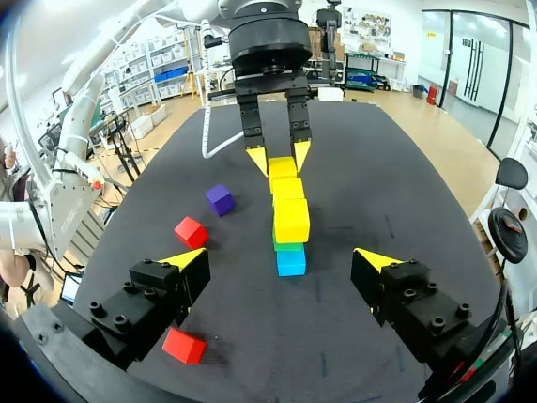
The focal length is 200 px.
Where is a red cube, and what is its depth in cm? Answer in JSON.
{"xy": [191, 231], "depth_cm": 22.9}
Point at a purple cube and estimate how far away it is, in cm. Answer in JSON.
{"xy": [218, 195], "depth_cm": 27.7}
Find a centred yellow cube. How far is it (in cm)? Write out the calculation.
Position in the image: (291, 219)
Edge pixels: (291, 199), (291, 242)
Size in the image = 242 - 199 = 43 px
Actual size ≈ 4.0 cm
Depth = focal length × actual size / size in the image = 200 × 4.0 / 43 = 18.6 cm
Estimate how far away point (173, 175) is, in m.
0.366
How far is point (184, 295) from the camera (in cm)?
6.9
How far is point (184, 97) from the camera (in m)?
3.570
